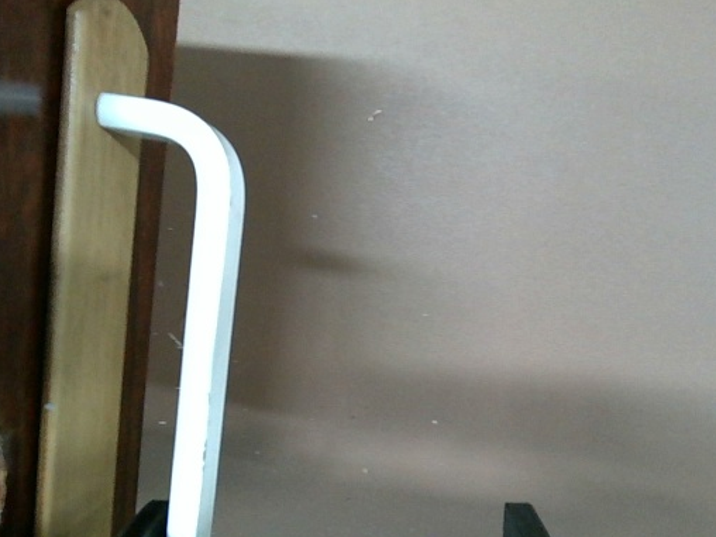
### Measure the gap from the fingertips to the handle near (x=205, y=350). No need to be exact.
7 cm

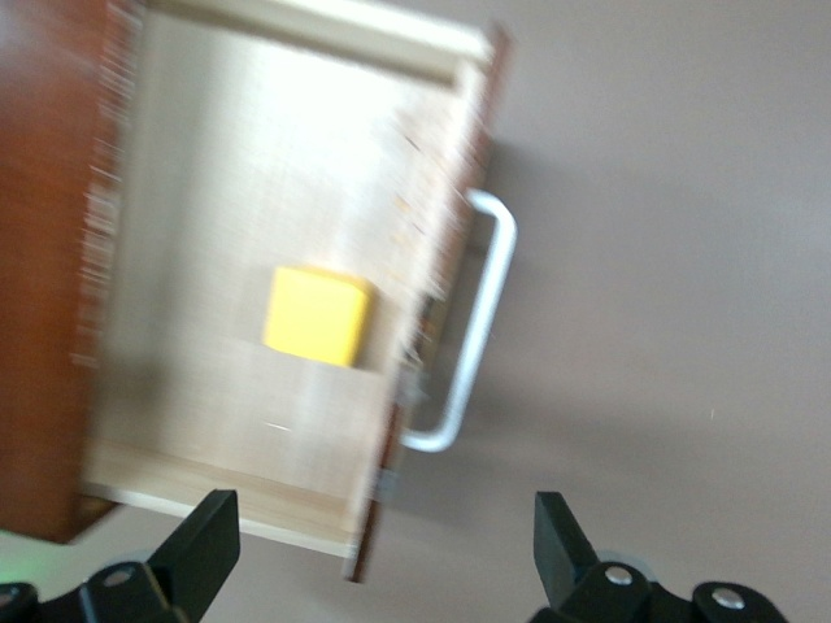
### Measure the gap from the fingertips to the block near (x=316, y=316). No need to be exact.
17 cm

